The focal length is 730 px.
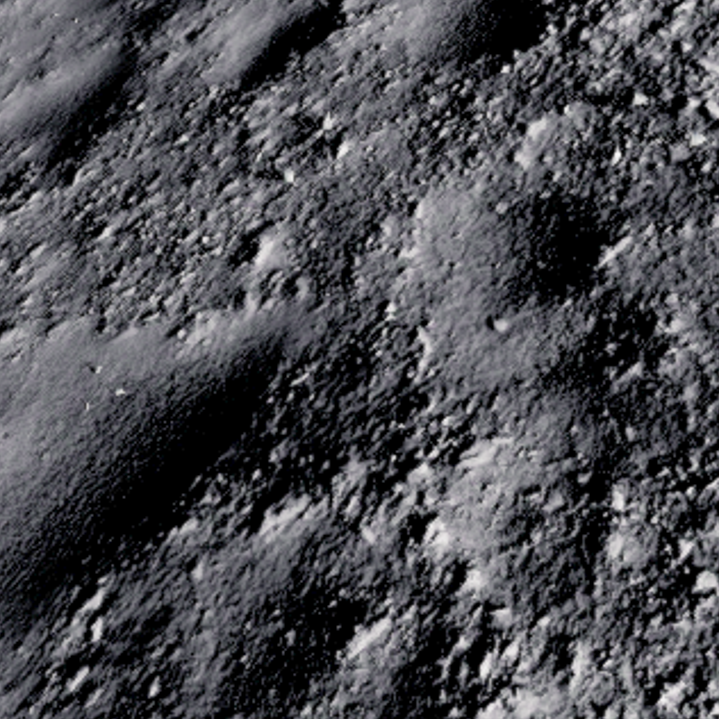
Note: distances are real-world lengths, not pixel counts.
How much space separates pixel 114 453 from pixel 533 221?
61.0 inches

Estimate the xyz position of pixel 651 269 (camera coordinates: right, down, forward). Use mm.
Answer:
(792, -246, 2206)

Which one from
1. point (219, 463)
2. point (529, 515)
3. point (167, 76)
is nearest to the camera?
point (529, 515)

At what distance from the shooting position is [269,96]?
134 inches

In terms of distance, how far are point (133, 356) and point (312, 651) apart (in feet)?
4.31

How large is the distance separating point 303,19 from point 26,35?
2.36 metres

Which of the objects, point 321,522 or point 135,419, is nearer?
point 321,522

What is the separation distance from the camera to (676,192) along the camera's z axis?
2.36 meters

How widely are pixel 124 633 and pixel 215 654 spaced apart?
294mm

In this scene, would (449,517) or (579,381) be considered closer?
(449,517)

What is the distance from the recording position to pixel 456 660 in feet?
5.52

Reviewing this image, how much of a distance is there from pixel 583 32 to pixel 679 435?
1.79 meters

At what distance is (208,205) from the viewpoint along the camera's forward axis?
302 centimetres

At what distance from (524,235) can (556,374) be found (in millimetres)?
552

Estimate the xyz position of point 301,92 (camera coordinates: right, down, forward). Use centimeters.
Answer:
(-29, -120, 334)

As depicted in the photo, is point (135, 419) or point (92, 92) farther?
point (92, 92)

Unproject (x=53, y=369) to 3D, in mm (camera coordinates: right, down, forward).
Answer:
(-1189, 41, 2660)

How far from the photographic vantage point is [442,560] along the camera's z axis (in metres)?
1.83

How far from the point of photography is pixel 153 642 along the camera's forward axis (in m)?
1.88

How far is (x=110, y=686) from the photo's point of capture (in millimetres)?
1837

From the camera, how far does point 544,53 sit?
2.97 metres

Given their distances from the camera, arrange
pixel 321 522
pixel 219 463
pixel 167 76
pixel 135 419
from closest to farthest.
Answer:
pixel 321 522, pixel 219 463, pixel 135 419, pixel 167 76

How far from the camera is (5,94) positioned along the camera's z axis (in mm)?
4344
